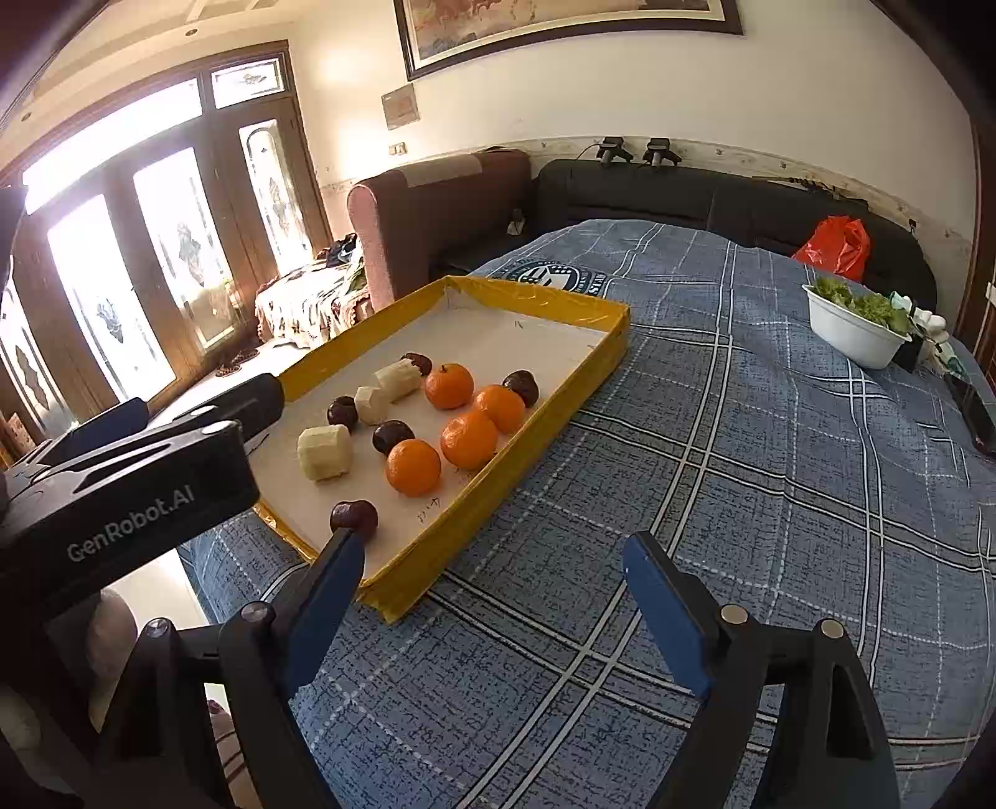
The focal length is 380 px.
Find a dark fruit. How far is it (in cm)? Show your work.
Position in the image: (392, 430)
Endpoints: (373, 446), (406, 425)
Apparent size = sqrt((406 - 373)^2 + (446 - 425)^2) = 39 px
True size: about 2.8 cm
Depth = focal length * true size / apparent size = 380 * 2.8 / 39 = 27.3 cm
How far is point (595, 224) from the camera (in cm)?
64.8
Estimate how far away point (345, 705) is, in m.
0.134
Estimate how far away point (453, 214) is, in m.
1.396
